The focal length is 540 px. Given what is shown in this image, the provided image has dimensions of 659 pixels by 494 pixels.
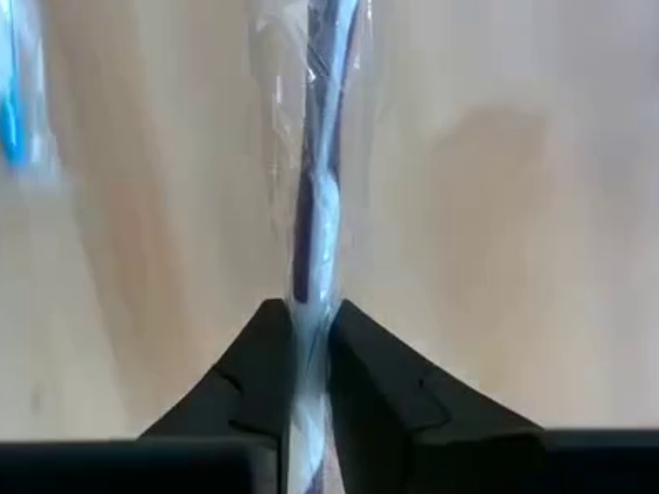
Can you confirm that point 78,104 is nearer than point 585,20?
Yes

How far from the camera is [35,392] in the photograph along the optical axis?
0.16 meters

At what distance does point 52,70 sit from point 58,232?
0.05 m

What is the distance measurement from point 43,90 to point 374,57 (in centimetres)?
10.4

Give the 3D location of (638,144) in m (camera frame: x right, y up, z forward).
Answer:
(0.108, 0.036, 0.201)

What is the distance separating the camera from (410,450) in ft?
0.20

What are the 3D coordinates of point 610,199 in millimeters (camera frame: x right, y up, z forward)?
(97, 17, 200)

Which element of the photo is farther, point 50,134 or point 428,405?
point 50,134

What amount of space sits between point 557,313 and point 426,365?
0.441 ft

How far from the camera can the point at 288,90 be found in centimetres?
17.1

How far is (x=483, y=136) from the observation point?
18.8 centimetres

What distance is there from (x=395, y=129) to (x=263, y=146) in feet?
0.14

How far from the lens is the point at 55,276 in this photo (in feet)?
0.52

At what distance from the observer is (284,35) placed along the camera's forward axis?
0.555 ft

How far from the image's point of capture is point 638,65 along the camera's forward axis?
199 mm

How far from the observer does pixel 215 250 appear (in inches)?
6.67

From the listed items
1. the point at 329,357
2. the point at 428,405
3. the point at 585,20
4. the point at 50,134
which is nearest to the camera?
the point at 428,405

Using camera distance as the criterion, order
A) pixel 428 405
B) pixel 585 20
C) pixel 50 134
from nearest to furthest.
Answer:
1. pixel 428 405
2. pixel 50 134
3. pixel 585 20

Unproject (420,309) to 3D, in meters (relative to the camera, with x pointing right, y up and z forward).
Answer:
(0.029, -0.021, 0.184)

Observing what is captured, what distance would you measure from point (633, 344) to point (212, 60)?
17.4 centimetres

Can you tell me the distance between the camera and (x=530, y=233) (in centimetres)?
19.3

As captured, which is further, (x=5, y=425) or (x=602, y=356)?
(x=602, y=356)

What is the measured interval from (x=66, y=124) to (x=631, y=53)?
0.19 meters
